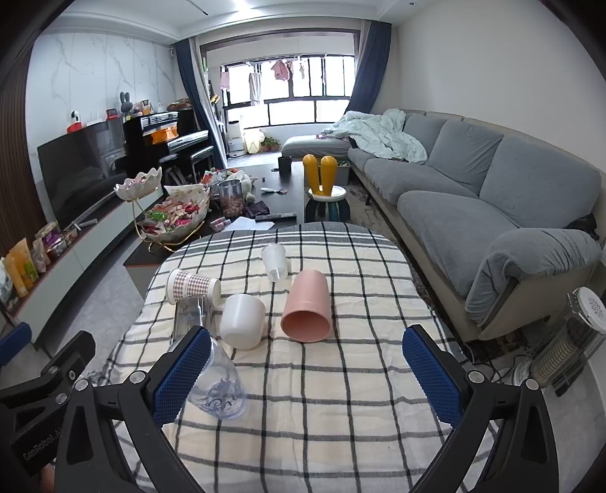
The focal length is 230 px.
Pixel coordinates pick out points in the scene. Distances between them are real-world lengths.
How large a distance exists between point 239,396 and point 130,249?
197.9cm

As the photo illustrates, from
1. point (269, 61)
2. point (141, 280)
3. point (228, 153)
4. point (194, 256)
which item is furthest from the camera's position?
point (228, 153)

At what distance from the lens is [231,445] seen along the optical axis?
0.213m

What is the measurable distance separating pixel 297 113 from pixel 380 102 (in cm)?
200.2

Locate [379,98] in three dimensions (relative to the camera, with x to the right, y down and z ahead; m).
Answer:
(1.055, -2.353, 2.670)

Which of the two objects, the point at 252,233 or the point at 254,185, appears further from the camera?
the point at 254,185

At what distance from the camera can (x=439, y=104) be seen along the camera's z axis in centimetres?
175.0

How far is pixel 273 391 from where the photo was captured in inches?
11.05

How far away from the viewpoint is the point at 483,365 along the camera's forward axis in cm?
67.3

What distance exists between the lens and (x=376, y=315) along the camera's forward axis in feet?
1.253

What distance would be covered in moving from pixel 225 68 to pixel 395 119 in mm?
3368

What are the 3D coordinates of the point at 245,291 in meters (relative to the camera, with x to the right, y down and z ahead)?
(-0.120, 0.059, 0.444)

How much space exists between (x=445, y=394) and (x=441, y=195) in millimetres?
1230

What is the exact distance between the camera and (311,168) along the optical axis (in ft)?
4.470

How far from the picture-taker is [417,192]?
3.542 ft

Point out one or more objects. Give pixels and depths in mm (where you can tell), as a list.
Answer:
- grey sofa [474,197]
- heater [571,341]
- pink cup [306,307]: 315 mm
- frosted cup [275,260]: 456 mm
- white cup [242,320]: 319 mm

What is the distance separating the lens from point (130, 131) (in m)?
1.635

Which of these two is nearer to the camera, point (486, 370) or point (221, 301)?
point (221, 301)
